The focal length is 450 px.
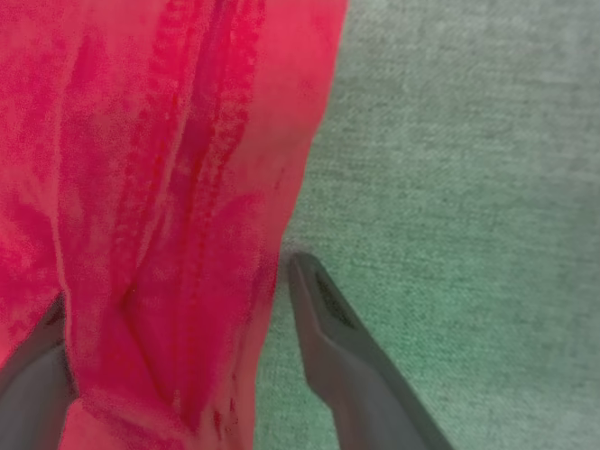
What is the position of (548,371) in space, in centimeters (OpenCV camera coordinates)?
(5.3, 3.2, 11.1)

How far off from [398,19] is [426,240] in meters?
0.044

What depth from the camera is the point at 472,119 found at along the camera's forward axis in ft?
0.313

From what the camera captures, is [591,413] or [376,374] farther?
[591,413]

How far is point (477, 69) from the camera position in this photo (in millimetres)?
93

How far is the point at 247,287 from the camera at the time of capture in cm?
9.0

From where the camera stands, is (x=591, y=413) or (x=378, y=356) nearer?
(x=378, y=356)

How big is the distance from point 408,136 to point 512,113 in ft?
0.063

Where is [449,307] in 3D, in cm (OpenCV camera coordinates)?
(3.1, 1.8, 10.6)

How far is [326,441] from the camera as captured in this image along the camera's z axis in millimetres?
115

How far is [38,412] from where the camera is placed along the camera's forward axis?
61mm

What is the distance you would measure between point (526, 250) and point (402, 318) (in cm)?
2.8

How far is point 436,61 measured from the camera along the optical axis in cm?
9.2

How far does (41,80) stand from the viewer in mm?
77

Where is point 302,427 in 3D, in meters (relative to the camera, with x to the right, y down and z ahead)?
(0.000, 0.051, 0.114)

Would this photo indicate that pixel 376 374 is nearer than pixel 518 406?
Yes

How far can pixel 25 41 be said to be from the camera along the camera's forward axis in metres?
0.075

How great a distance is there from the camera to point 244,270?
0.088 metres

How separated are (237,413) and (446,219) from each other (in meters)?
0.064

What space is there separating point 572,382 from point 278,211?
77 millimetres
